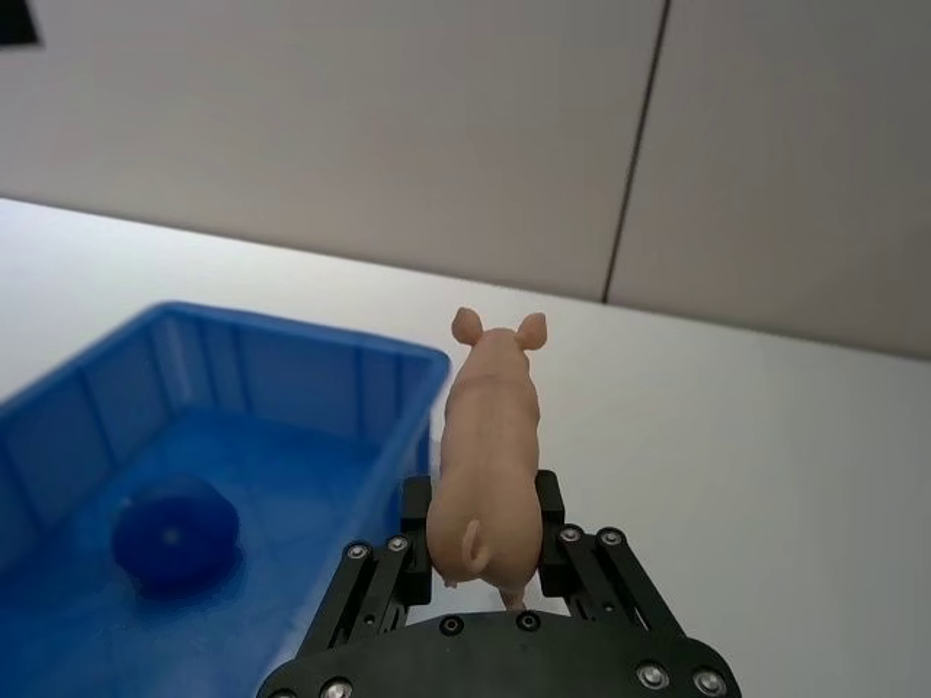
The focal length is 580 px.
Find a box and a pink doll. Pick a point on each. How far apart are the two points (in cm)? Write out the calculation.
Box: at (290, 327), depth ≈ 31.5 cm
Pink doll: at (490, 428), depth ≈ 16.4 cm
Difference across the image ≈ 10.9 cm
Depth difference = 31.5 - 16.4 = 15.1 cm
Total distance = sqrt(difference across the image^2 + depth difference^2) = sqrt(10.9^2 + 15.1^2) = 18.6 cm
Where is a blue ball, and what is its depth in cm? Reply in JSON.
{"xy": [175, 531], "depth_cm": 24.9}
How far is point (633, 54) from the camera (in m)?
0.427
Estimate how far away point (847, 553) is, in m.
0.305
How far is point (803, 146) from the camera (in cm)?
42.7
